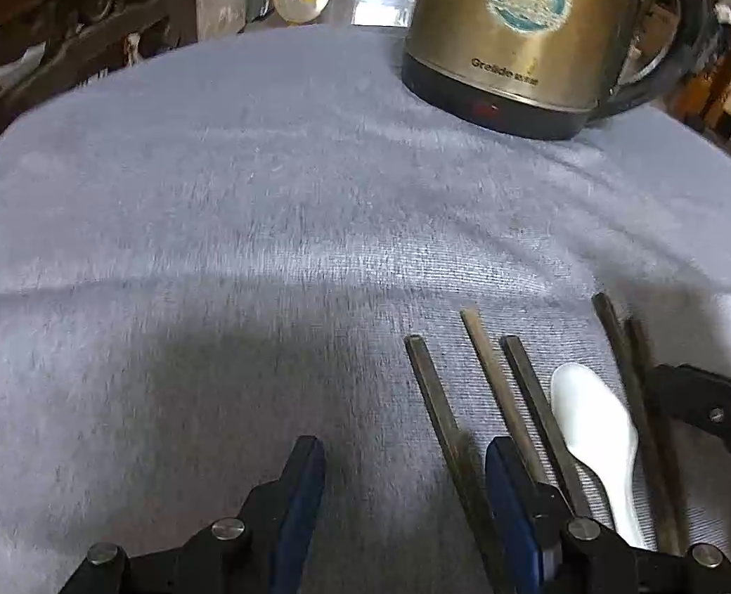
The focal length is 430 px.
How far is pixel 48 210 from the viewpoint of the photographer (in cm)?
18.1

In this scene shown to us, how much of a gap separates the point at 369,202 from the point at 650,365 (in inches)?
5.84

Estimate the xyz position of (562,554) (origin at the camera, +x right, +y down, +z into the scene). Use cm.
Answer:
(3.7, 4.9, 6.5)

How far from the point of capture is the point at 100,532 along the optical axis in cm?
9.9

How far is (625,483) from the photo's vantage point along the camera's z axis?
12.1 cm

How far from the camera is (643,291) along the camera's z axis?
18.6 centimetres

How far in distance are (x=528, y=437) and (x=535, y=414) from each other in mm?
10

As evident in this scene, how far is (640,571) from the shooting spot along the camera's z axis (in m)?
0.059

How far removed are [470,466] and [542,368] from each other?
0.052 metres

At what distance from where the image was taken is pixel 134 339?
0.465ft

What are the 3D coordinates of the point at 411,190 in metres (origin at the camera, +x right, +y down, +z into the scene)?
(0.022, -0.053, 0.209)

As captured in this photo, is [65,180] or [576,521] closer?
[576,521]

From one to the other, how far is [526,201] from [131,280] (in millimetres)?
196

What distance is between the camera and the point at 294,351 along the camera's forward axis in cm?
14.6

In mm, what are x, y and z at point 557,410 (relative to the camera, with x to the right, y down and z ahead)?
(69, 40, 141)

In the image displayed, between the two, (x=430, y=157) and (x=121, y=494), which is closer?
(x=121, y=494)

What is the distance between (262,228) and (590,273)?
6.04 inches

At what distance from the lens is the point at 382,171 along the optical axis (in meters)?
0.217

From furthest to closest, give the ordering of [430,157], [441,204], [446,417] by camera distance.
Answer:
[430,157] → [441,204] → [446,417]

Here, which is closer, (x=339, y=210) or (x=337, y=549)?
(x=337, y=549)

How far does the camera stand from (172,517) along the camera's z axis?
106 millimetres

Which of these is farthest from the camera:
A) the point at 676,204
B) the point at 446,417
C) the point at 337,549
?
the point at 676,204

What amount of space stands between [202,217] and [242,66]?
0.190 meters
